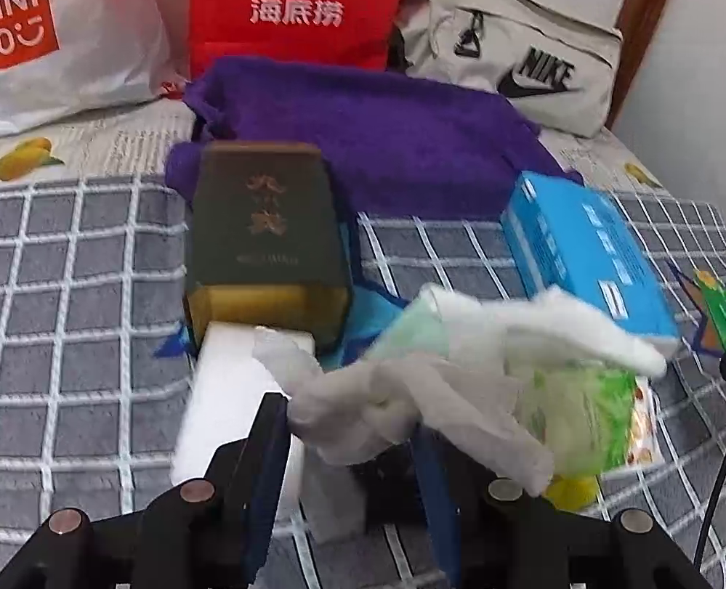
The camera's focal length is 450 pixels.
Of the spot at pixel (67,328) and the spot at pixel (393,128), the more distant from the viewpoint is the spot at pixel (393,128).
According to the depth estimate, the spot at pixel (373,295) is 28.3 cm from the camera.
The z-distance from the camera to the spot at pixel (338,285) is 20.5 cm.
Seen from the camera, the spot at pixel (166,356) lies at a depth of 22.4 cm.
